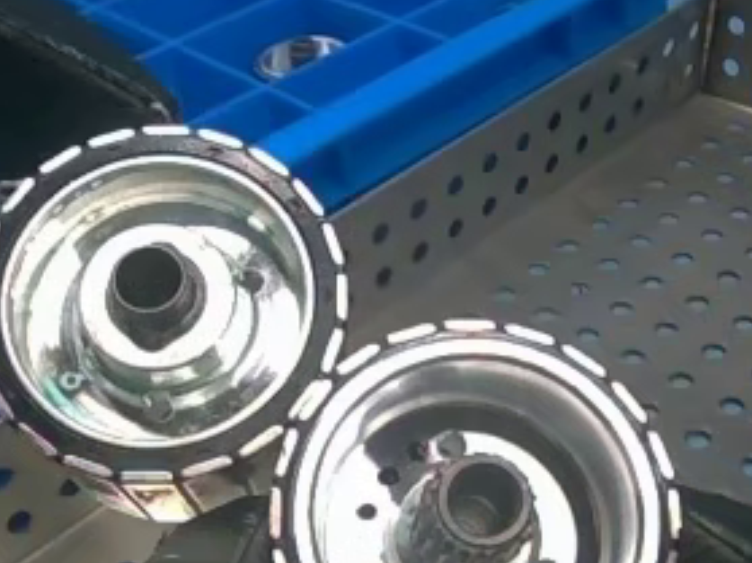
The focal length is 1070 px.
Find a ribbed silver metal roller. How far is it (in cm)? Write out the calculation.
Pixel: (160, 289)
Opposite edges: (63, 461), (249, 148)
Size in pixels = sqrt((249 - 63)^2 + (461 - 148)^2) = 364 px
Real size: about 4.0 cm
Distance from the camera = focal length * real size / size in pixels = 1070 * 4.0 / 364 = 11.8 cm
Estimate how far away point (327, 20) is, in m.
0.438
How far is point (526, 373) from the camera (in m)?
0.098
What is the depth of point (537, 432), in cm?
9.8
